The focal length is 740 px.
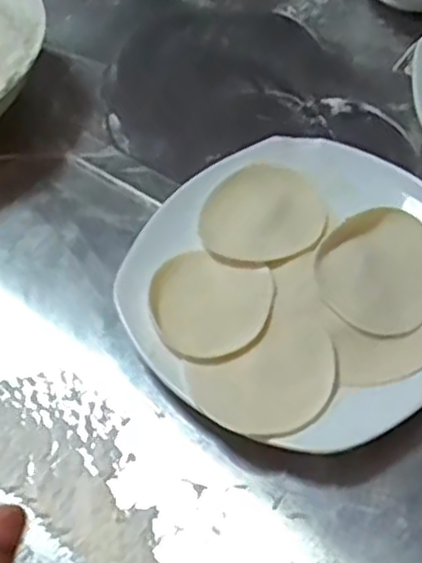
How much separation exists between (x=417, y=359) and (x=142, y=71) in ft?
0.958

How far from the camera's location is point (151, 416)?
0.374 metres

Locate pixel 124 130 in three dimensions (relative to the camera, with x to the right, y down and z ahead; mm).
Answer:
(-56, -98, 495)

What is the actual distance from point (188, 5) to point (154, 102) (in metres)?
0.095

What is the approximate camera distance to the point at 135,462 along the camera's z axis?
0.364m

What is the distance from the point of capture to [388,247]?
0.399 metres

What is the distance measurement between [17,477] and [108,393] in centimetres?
6.1

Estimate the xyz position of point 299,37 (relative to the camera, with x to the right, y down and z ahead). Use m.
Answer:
(0.062, -0.170, 0.528)

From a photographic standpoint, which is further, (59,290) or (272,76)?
(272,76)

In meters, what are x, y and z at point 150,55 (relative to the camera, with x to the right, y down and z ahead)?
(-0.043, -0.161, 0.542)

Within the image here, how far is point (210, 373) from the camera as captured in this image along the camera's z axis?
0.364 meters

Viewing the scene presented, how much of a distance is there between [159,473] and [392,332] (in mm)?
137

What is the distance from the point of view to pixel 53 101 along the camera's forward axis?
51.3 centimetres

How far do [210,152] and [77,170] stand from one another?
85 millimetres

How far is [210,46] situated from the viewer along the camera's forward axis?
53.4 cm

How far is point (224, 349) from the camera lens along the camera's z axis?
0.373m

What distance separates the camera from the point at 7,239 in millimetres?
453

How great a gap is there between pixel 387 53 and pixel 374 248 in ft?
0.603

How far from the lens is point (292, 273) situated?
1.290 ft
